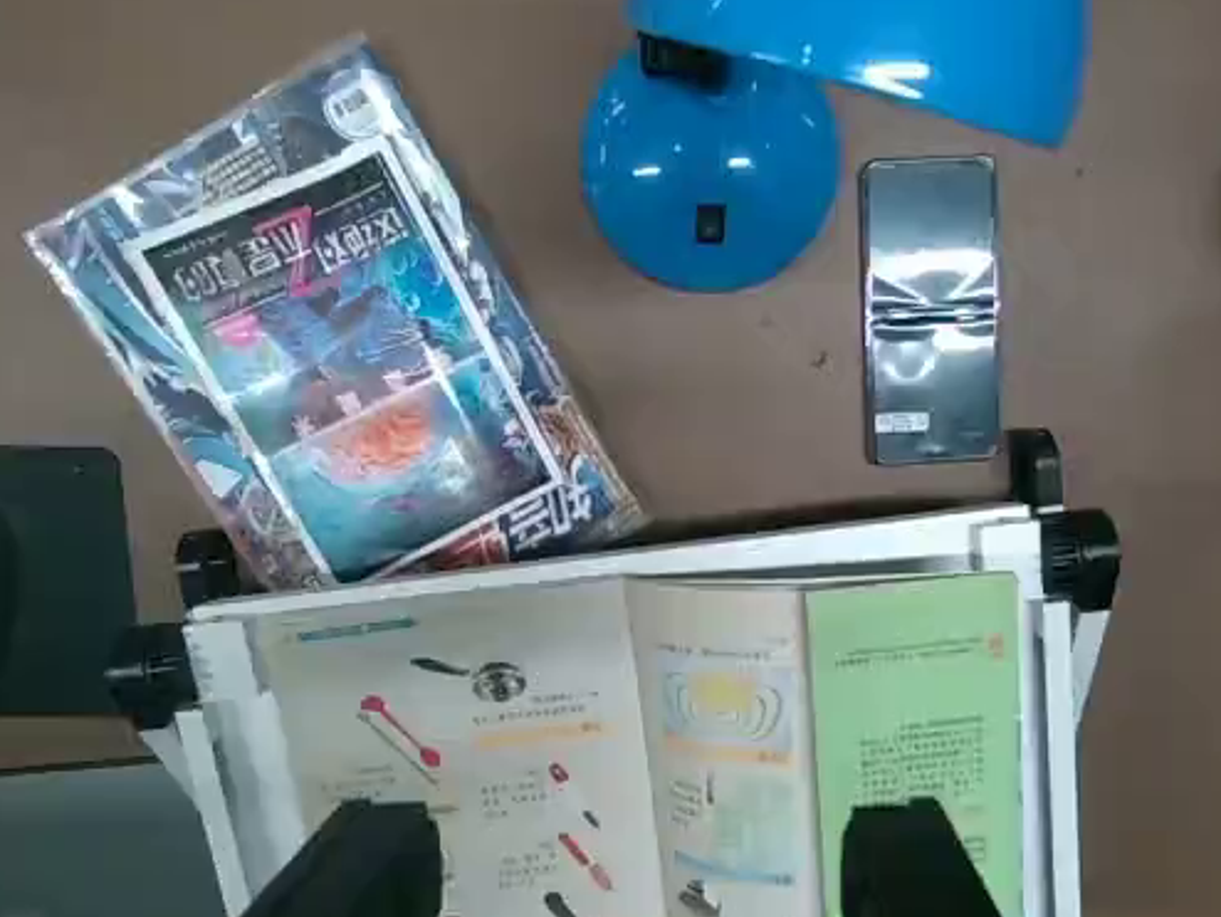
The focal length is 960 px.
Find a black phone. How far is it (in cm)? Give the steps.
Position in the image: (925, 302)
Opposite edges: (927, 156), (935, 463)
Size in the image = sqrt((935 - 927)**2 + (463 - 156)**2) = 307 px
Real size ~ 16.8 cm
Depth = focal length * real size / size in the image = 960 * 16.8 / 307 = 52.5 cm
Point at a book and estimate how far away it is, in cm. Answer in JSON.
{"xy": [651, 740], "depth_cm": 44.3}
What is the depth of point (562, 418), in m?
0.54
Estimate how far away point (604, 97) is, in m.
0.50
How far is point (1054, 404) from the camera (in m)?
0.55
